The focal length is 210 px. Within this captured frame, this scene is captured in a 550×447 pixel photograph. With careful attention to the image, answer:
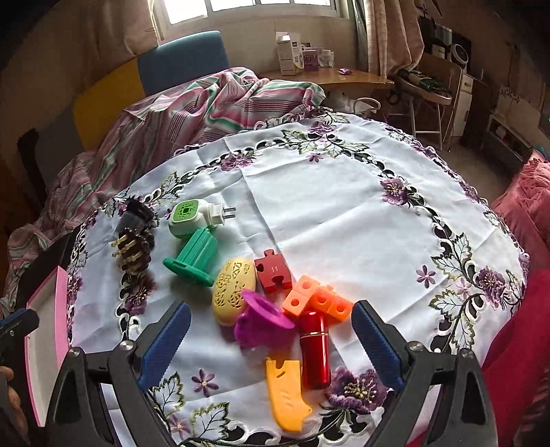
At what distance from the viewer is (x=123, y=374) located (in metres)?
0.049

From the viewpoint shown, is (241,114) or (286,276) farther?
(241,114)

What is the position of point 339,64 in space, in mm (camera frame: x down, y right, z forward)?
(-1112, 438, 938)

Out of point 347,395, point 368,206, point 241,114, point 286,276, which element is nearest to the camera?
point 347,395

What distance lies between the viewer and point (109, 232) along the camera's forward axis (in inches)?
12.78

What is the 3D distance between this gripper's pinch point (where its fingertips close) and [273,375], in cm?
7.6

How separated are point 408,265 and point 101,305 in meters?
0.423

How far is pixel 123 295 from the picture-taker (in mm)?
240

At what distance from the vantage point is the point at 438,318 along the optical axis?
16.2cm

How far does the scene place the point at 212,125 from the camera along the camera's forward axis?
0.429 metres

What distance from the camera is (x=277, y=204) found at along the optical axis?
293mm

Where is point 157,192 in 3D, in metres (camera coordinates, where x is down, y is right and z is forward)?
(-0.095, -0.221, 0.365)

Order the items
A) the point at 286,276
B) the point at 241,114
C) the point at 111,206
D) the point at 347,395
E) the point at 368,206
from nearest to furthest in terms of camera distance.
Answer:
1. the point at 347,395
2. the point at 286,276
3. the point at 368,206
4. the point at 111,206
5. the point at 241,114

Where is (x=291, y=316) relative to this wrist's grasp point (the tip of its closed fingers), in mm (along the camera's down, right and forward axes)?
(35, 19, 59)

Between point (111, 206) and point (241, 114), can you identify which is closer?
point (111, 206)

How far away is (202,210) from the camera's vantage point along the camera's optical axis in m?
0.259

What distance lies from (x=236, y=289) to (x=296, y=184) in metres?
0.188

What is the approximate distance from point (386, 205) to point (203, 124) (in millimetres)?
449

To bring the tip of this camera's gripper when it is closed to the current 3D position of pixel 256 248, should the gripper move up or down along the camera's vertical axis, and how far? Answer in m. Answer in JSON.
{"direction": "up", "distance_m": 0.027}

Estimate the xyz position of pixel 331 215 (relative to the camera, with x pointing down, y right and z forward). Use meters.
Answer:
(-0.032, 0.081, 0.269)

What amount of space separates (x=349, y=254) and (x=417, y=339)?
0.126m

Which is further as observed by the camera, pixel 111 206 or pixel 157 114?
pixel 157 114

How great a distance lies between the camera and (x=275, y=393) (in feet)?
0.443

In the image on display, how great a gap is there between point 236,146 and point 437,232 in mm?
393

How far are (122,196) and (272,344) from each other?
0.428m

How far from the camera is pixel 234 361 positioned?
0.177 meters

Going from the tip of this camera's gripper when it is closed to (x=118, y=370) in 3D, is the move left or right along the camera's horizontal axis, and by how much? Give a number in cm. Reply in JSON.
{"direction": "left", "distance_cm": 5.5}
